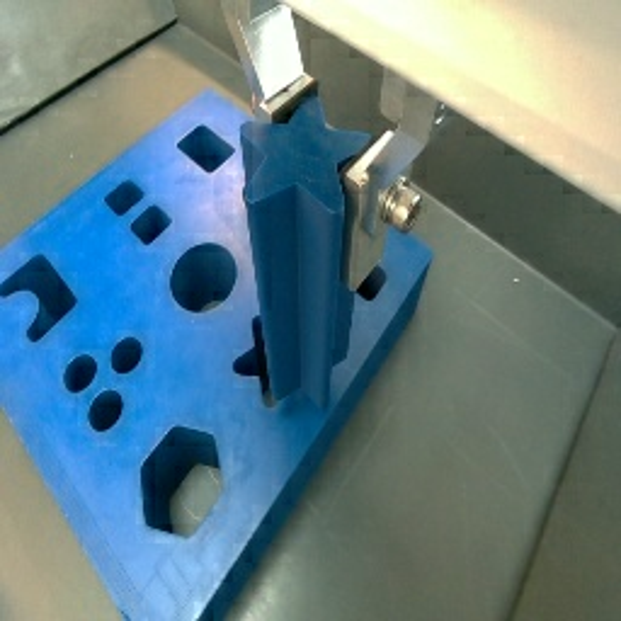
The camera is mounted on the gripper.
Input: So how far away from us is the surface at column 25, row 566 in this picture? Round it. Spell it out.
Output: twenty-two centimetres
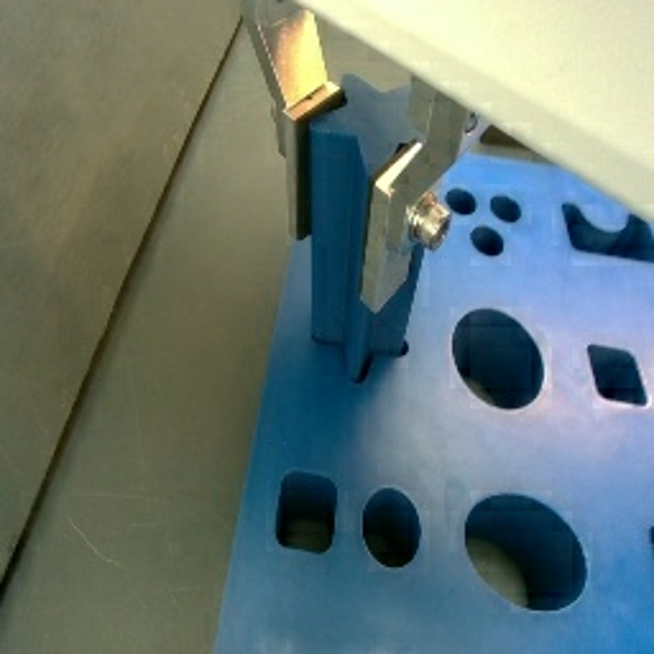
Input: So how far away from us is the surface at column 376, row 231 in this picture? Round it. Spell it out.
Output: twelve centimetres
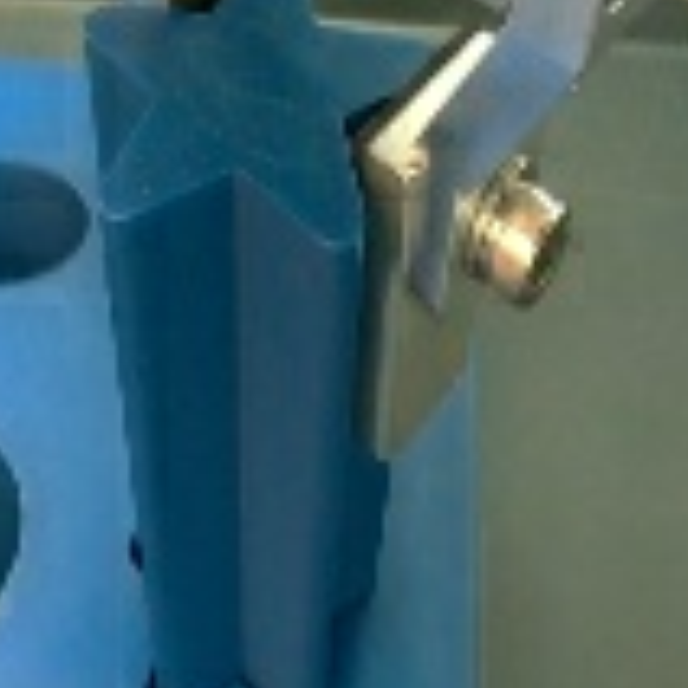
Input: So how far away from us is the surface at column 159, row 204 in this picture? Round it. Spell it out.
Output: eleven centimetres
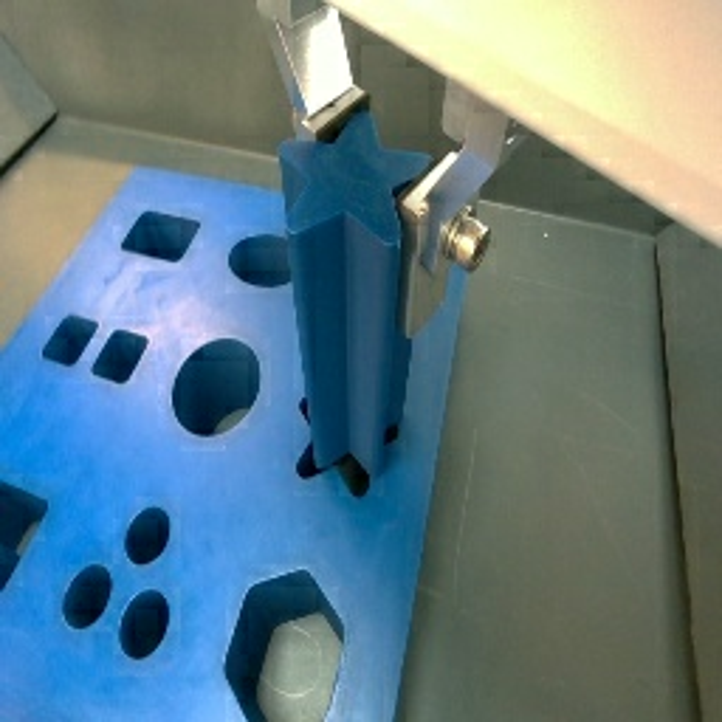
Input: So how far away from us is the surface at column 703, row 187 in this picture? Round it. Spell it out.
Output: six centimetres
